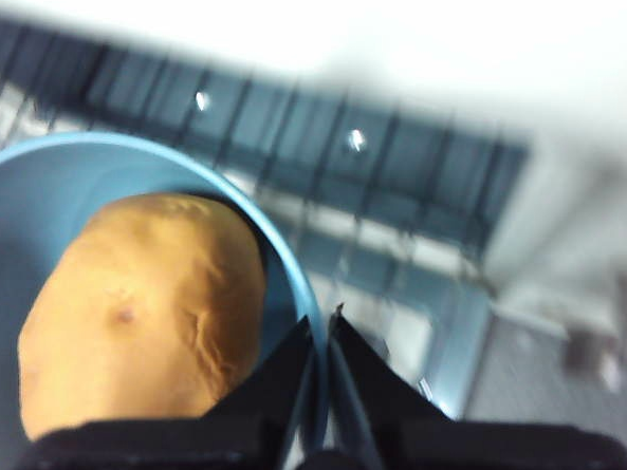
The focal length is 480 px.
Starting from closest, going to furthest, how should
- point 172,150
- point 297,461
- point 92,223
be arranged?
point 297,461 < point 172,150 < point 92,223

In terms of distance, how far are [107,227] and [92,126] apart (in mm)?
197

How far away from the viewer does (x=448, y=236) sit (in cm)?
24.9

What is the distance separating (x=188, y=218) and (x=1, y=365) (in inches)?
3.41

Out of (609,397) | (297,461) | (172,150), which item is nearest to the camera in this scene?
(297,461)

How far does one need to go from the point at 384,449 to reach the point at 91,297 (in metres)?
0.09

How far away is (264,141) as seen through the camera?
27.8 cm

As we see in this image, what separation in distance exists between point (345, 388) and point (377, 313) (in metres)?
0.17

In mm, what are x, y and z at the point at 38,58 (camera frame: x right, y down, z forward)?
(-152, -98, 268)

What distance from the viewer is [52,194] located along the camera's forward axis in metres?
0.15

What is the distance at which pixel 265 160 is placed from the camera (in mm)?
276

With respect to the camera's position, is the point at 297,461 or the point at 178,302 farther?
the point at 178,302

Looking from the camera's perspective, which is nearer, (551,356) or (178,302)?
(178,302)

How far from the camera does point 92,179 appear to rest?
14.8 centimetres

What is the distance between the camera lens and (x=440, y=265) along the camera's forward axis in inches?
10.06

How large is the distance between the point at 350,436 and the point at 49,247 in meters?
0.12

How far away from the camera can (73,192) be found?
152 mm

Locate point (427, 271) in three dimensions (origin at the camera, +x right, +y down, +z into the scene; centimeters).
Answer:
(6.2, 2.0, 25.8)

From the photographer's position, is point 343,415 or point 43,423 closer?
point 343,415

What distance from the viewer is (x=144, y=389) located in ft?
0.39

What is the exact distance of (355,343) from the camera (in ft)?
0.36

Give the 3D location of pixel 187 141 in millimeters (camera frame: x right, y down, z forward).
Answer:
(-76, -57, 290)
